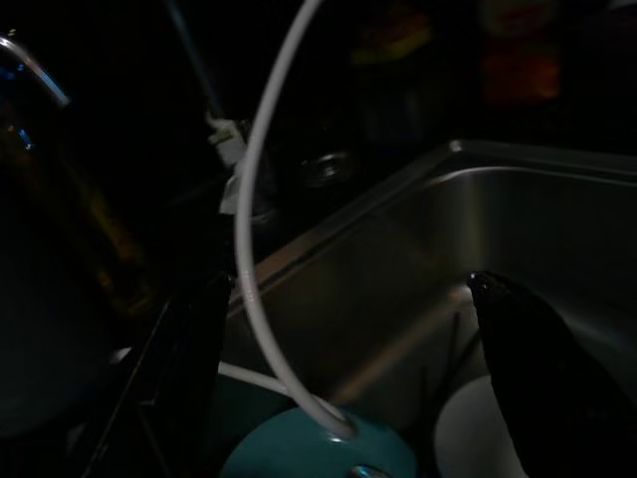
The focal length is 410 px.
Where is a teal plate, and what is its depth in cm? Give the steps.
Position in the image: (318, 453)
Edges: (240, 442), (404, 442)
Size in the image = 404 - 240 = 164 px
Real size ≈ 16.6 cm
Distance from the camera = focal length * real size / size in the image = 410 * 16.6 / 164 = 41.5 cm
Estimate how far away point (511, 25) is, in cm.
44.4
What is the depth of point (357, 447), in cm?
40.9
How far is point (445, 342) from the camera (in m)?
0.497
